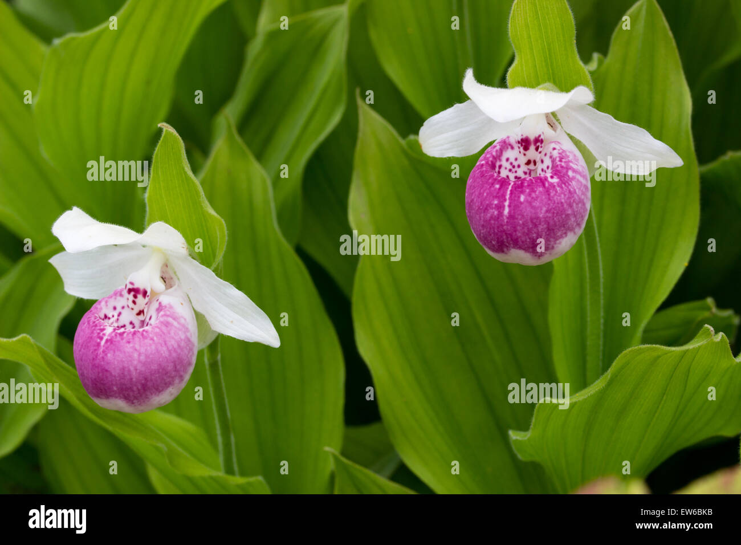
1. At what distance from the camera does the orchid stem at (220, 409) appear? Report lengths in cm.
It's 35.1 cm away.
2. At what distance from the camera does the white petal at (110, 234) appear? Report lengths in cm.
It's 31.5 cm away.
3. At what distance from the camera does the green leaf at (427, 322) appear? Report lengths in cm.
It's 39.3 cm away.
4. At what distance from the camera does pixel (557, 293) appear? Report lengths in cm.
It's 36.5 cm away.
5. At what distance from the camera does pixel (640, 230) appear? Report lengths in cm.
It's 37.8 cm away.
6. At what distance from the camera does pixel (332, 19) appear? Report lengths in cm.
It's 44.8 cm away.
